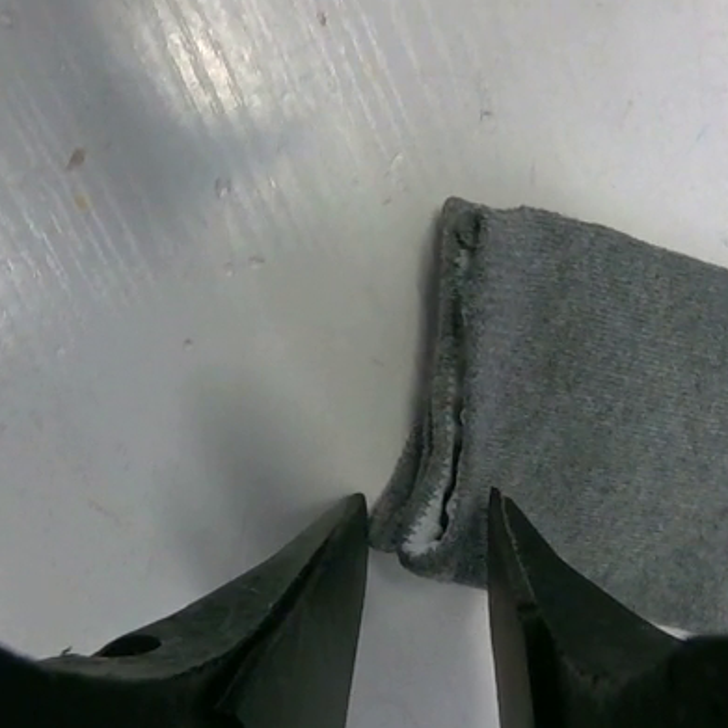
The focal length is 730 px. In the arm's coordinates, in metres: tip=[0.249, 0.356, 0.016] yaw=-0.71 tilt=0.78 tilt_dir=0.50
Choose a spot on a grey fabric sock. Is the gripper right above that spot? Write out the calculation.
Grey fabric sock: pixel (710, 434)
Where the gripper would land: (423, 512)
Gap right in the image ≈ 0.070 m
Gap up in the image ≈ 0.012 m
Image right, in the arm's axes = (cos(yaw), sin(yaw)) = (cos(-0.71), sin(-0.71)) = (0.758, -0.652)
Image up, in the arm's axes = (-sin(yaw), cos(yaw)) = (0.652, 0.758)
Move = gap right · image right + gap up · image up = 0.070 · (0.758, -0.652) + 0.012 · (0.652, 0.758) = (0.061, -0.037) m
Target = tip + move = (0.249, 0.356) + (0.061, -0.037) = (0.310, 0.319) m
Length of the move = √(0.061² + (-0.037)²) = 0.071 m
Lined up (within 0.02 m)? 0.071 ≥ 0.02, so no
